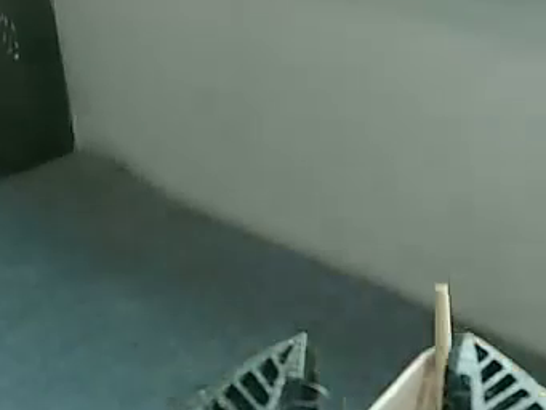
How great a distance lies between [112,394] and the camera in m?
0.456

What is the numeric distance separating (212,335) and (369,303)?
116mm

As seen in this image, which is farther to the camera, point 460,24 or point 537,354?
point 537,354

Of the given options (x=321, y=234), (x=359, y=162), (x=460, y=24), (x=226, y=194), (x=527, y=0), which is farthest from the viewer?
(x=226, y=194)

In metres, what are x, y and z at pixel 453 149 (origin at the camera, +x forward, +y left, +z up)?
(0.451, -0.115, 0.035)

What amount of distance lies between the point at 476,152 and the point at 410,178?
0.057m

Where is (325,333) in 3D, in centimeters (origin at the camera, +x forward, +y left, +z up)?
(50.0, -3.7, -9.0)

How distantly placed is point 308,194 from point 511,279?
173mm

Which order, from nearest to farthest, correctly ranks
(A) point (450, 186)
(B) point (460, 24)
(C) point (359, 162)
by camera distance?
(B) point (460, 24), (A) point (450, 186), (C) point (359, 162)

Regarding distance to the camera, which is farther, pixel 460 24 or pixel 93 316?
pixel 93 316

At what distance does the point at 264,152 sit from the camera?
57.3 cm

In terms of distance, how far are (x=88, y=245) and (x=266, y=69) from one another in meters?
0.210

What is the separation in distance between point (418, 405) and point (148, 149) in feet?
1.571

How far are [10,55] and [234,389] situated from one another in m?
0.619

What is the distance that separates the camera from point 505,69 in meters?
0.405

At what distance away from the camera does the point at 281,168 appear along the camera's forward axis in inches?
22.30

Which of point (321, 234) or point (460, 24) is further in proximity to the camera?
point (321, 234)

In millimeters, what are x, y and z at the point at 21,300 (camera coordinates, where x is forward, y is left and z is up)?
(545, 178, -69)

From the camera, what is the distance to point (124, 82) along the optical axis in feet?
2.153

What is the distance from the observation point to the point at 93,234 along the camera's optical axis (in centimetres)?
62.8

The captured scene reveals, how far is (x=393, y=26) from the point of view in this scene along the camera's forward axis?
0.446m

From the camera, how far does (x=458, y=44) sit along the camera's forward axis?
0.419 meters

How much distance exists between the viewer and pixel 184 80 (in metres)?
0.602
